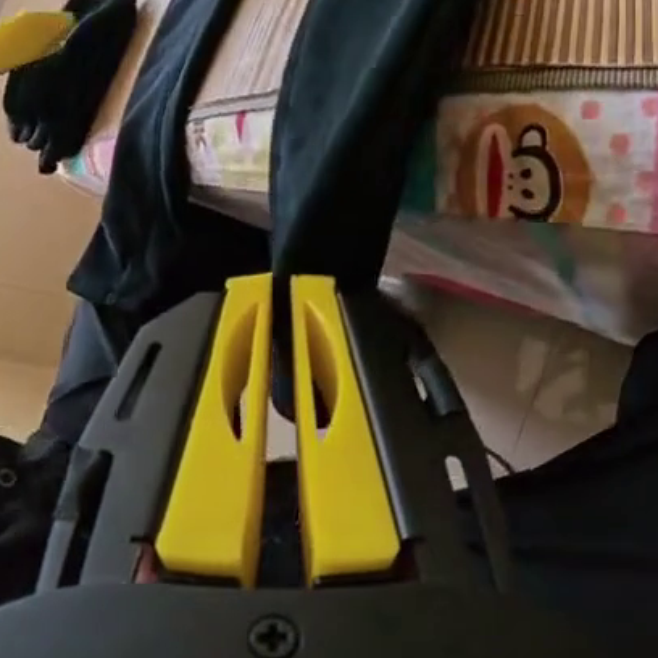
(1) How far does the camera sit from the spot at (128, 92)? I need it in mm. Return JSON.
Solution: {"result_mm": 533}
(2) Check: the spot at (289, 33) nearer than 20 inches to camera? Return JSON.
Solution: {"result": true}
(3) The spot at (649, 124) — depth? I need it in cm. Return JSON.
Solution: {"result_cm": 14.1}
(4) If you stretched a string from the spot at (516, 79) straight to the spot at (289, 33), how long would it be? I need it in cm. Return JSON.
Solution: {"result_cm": 19.5}
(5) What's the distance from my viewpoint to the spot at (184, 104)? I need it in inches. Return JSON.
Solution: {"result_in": 14.4}
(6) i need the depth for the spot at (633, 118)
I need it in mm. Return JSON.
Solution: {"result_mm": 145}
